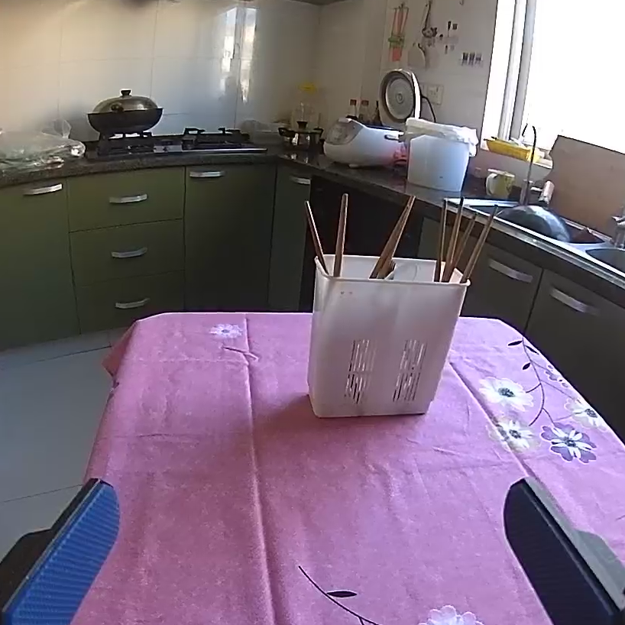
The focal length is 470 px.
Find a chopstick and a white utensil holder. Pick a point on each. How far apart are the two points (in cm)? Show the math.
Chopstick: at (384, 262), depth ≈ 45.8 cm
White utensil holder: at (380, 335), depth ≈ 43.9 cm
Gap across the image ≈ 7.3 cm
Depth gap = 45.8 − 43.9 = 1.9 cm
Total distance = √(gap across the image² + depth gap²) = √(7.3² + 1.9²) = 7.5 cm
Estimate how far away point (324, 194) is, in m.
1.605
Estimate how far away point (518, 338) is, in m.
0.695
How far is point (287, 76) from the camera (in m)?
2.188
